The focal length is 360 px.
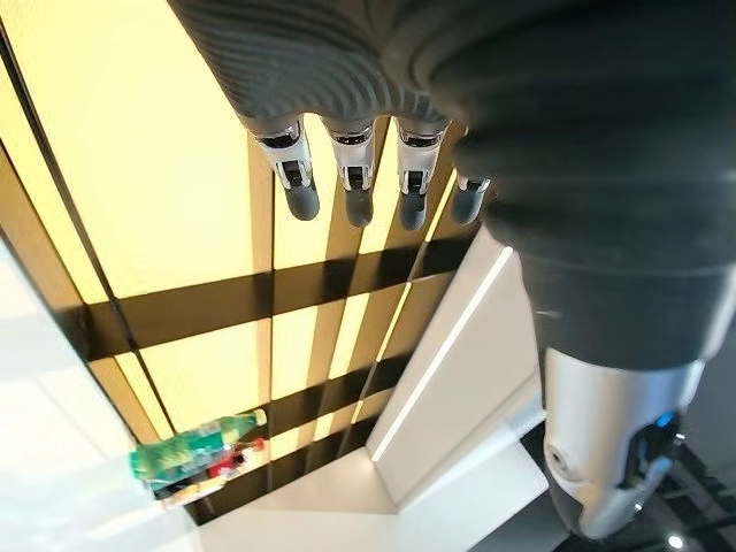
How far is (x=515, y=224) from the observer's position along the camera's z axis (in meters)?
0.065

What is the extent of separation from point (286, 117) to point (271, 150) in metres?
0.033

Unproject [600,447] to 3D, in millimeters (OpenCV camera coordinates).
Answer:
(48, 32, 76)

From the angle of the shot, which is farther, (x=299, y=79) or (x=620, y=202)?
(x=299, y=79)

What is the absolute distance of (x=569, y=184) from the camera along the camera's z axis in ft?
0.181

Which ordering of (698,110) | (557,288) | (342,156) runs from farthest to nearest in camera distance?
(342,156) > (557,288) > (698,110)

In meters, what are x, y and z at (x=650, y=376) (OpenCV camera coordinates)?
(0.050, 0.014, 0.065)

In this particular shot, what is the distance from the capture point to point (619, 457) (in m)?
0.076

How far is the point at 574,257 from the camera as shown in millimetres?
60

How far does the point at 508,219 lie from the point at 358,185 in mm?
115

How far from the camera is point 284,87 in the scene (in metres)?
0.082

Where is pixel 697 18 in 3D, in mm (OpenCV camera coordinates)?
(38, -33, 41)

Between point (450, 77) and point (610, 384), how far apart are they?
0.063 meters

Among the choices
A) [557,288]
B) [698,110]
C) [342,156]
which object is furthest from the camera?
[342,156]

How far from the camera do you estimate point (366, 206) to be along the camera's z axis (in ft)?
0.607

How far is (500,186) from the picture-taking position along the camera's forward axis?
6.6cm

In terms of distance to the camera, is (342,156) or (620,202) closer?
(620,202)

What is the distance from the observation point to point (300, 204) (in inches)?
6.41

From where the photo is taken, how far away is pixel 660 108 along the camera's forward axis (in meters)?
0.046

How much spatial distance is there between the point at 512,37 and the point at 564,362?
0.058 metres

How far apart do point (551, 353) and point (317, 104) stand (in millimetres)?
78

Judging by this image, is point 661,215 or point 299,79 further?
point 299,79
